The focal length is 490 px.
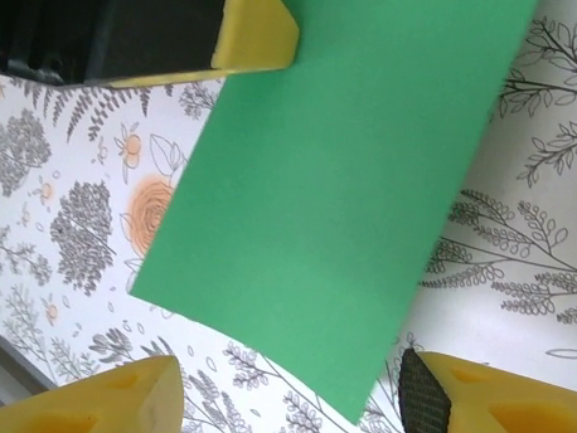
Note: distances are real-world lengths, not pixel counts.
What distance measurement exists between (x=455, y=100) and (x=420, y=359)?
0.095 m

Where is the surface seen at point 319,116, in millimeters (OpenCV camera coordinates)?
(11, -35, 168)

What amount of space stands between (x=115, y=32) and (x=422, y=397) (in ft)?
0.384

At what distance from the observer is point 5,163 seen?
1.062 feet

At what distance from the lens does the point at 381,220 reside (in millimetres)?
162

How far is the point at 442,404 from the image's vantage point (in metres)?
0.074

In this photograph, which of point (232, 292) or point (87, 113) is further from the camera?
point (87, 113)

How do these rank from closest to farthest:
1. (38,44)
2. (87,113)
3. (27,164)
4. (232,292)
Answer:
(38,44) → (232,292) → (87,113) → (27,164)

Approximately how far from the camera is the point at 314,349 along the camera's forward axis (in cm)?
17.2

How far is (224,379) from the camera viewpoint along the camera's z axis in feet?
0.717

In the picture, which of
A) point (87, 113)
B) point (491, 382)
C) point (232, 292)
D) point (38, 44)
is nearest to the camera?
point (491, 382)

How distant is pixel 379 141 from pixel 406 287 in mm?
48

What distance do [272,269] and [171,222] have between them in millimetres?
41

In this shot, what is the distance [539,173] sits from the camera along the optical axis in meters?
0.152

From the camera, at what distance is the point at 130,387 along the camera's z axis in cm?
7.8

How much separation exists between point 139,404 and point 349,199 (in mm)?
107

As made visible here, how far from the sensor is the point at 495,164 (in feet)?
0.521

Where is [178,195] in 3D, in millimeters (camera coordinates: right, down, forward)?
(-40, -8, 179)

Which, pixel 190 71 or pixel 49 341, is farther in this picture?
pixel 49 341

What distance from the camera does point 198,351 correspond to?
227 mm

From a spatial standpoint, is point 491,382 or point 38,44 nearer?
point 491,382

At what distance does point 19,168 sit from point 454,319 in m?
0.281

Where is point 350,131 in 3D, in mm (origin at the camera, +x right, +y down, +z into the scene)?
(21, -29, 164)
